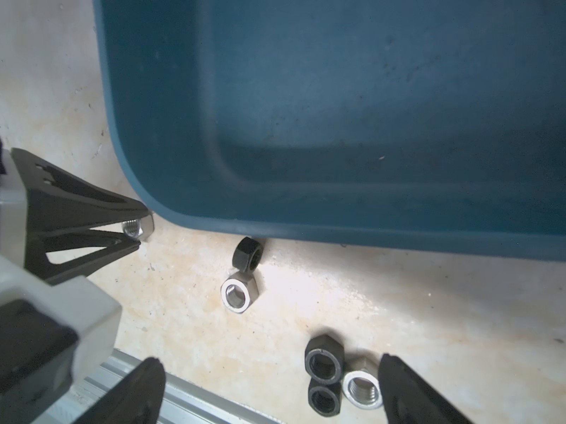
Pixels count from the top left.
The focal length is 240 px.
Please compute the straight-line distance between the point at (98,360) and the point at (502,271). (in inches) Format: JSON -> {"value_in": 7.4}
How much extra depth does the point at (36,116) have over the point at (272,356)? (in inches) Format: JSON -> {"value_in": 2.4}
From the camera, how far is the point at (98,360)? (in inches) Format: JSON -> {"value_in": 3.5}
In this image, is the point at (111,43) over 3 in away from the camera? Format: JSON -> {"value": true}
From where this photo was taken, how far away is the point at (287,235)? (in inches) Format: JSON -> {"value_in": 3.5}
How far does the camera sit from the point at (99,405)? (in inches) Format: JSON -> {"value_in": 2.5}
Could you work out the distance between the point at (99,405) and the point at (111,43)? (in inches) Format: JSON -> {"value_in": 5.3}
